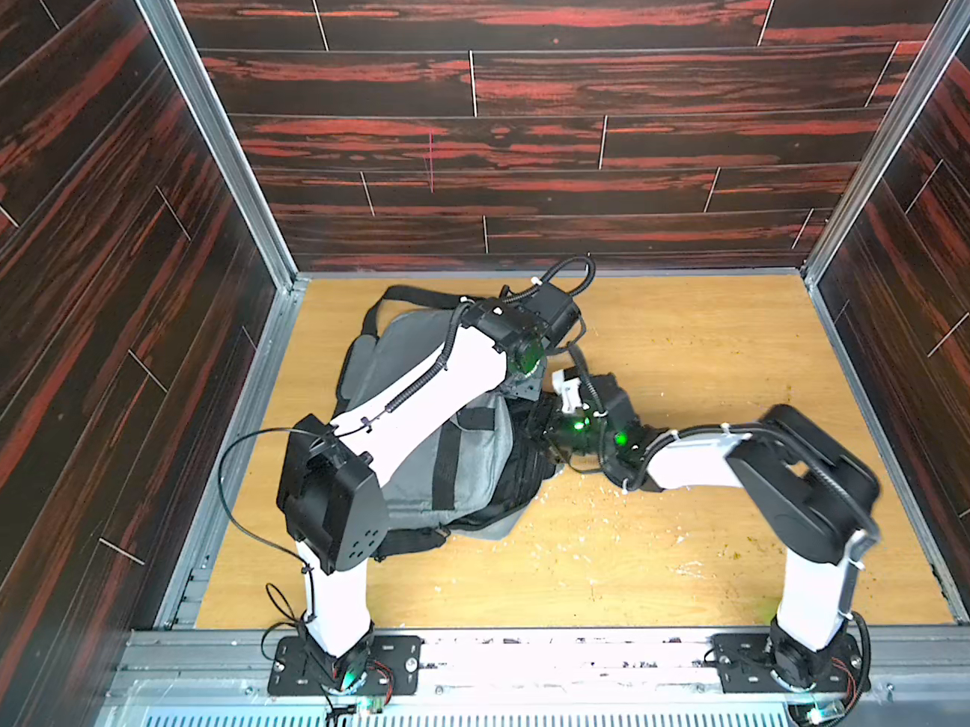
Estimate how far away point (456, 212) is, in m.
1.10
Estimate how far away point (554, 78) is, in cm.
89.5
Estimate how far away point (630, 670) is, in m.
0.76
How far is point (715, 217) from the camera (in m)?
1.14
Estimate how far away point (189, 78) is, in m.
0.88
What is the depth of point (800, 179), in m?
1.07
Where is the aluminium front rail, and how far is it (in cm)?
(571, 678), 73.9 cm
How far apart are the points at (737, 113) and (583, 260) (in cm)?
46.3
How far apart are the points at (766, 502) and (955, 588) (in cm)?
61.6
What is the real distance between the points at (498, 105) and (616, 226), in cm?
36.2
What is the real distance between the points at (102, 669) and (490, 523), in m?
0.54
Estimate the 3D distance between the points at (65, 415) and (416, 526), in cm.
46.1
